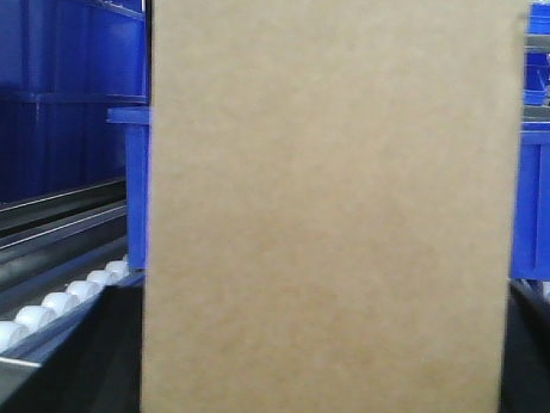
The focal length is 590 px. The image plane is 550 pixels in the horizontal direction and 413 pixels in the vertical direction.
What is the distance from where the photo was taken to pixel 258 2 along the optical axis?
3.01 inches

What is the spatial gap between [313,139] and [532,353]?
0.151ft

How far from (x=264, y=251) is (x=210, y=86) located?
23 mm

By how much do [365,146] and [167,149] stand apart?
0.088 ft

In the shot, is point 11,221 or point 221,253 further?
point 11,221

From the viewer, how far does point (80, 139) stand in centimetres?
97.0

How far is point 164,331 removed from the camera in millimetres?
85

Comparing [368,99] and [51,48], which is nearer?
[368,99]

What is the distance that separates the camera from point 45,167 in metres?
0.885

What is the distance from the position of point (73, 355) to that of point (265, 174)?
0.038 m

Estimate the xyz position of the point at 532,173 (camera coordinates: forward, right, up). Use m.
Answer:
(0.658, 0.292, 0.037)

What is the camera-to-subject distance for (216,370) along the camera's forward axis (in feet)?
0.279

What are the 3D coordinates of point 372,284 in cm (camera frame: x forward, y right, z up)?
(8.0, 1.3, -1.1)

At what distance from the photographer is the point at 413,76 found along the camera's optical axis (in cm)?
7.5

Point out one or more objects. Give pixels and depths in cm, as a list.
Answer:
- tall tan cardboard box [334,167]: 7.8 cm

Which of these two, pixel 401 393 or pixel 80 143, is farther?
pixel 80 143

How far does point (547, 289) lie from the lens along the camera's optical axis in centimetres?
64.1

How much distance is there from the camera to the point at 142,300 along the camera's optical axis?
10.3cm
